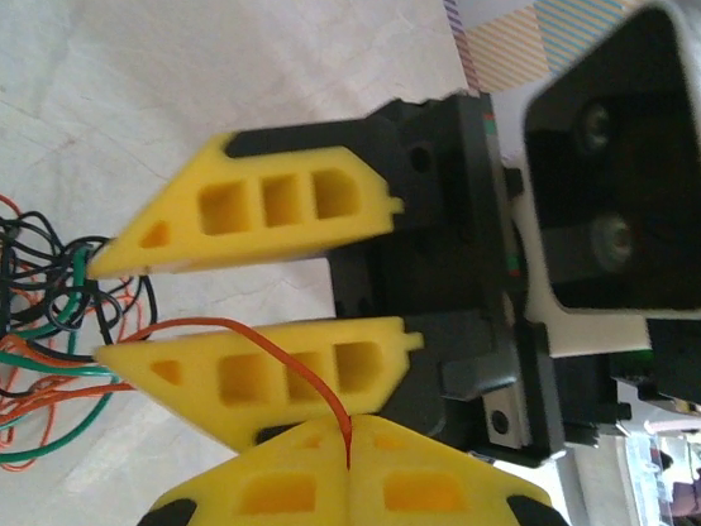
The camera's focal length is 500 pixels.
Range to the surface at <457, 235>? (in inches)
Roughly 4.6 in

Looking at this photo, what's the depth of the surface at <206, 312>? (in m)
Roughly 0.268 m

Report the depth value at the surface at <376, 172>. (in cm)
Roughly 10.8 cm

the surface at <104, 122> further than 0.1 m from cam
Yes

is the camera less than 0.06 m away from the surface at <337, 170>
No

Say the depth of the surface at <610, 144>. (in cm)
Roughly 7.4 cm

